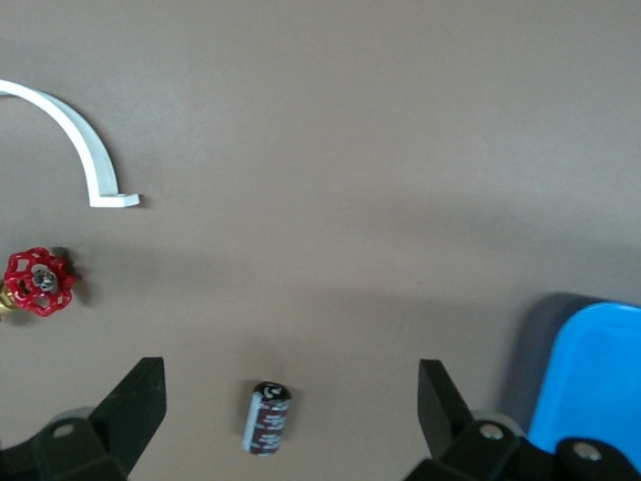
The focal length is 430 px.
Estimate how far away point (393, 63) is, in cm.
32.0
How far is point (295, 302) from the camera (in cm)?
34.2
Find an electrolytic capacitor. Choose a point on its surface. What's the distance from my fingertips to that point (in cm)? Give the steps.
Where the fingertips would meet: pixel (291, 382), depth ≈ 16.4 cm
Electrolytic capacitor: pixel (267, 418), depth ≈ 32.2 cm
Forward = object depth - fingertip depth = 32.2 - 16.4 = 15.8 cm
Right of the fingertips ≈ -2.8 cm
Down from the fingertips ≈ 8.7 cm
Distance = √(forward² + right² + down²) = √(15.8² + (-2.8)² + 8.7²) = 18.3 cm
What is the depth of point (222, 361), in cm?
34.8
